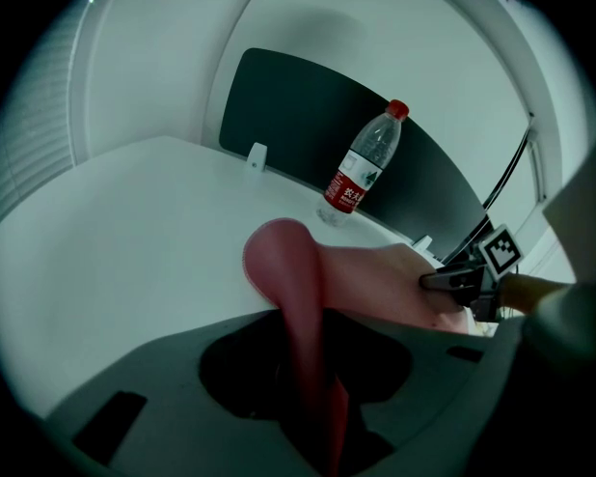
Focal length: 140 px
[request] Which is nearest the camera out of the spot at (189, 130) and the spot at (172, 167)?
[reply] It looks like the spot at (172, 167) is nearer.
[request] From the camera's point of view, is the spot at (302, 160) more than 0.2 meters away?
[reply] Yes.
[request] Relative to the camera, is the spot at (358, 212) nearer than the spot at (211, 197)?
[reply] No.
[request] What is the distance between the spot at (172, 167) and the spot at (345, 142), measured point to point? I need it in metres.
[reply] About 0.337 meters, straight-line.
